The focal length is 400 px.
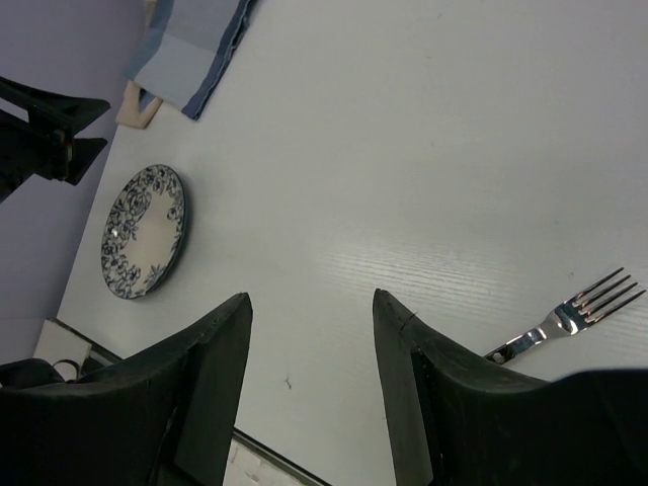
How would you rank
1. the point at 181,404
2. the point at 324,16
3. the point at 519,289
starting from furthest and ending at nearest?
1. the point at 324,16
2. the point at 519,289
3. the point at 181,404

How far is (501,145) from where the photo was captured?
0.36 m

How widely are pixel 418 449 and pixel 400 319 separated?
39 mm

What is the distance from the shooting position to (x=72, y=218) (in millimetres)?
775

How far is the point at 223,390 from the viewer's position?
0.10 m

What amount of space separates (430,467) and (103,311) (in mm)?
716

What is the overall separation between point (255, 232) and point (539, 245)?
12.63 inches

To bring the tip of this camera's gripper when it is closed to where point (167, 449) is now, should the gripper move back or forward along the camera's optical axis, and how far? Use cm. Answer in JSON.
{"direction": "back", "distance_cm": 8.0}

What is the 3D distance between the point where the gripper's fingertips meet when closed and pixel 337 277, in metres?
0.28

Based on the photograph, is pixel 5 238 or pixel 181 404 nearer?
pixel 181 404

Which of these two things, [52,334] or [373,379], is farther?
[52,334]

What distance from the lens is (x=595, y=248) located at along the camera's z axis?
30.1 cm

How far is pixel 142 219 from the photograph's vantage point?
64.8 centimetres

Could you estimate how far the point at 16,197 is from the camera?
697mm

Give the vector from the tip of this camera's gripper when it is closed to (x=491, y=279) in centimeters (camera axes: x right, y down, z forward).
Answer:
(14.5, 0.9, 18.8)

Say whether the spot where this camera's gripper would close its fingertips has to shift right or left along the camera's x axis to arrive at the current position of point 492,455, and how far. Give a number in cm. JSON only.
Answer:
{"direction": "right", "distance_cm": 2.6}

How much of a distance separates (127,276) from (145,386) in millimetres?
636

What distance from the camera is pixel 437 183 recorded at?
0.38m

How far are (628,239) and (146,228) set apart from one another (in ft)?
2.02

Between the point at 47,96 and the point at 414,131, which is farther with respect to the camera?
the point at 47,96

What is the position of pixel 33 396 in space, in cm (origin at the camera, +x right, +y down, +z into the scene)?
(-3.1, 1.6, 4.2)

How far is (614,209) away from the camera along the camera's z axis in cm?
30.0

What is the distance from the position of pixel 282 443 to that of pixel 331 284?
0.575ft

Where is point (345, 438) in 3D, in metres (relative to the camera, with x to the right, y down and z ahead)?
(0.019, 0.185, 0.381)

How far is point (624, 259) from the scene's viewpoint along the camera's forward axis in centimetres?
29.0

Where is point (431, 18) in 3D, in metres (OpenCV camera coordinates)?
(0.114, -0.245, 0.426)

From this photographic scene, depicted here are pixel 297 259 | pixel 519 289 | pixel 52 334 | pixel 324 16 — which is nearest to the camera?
pixel 519 289
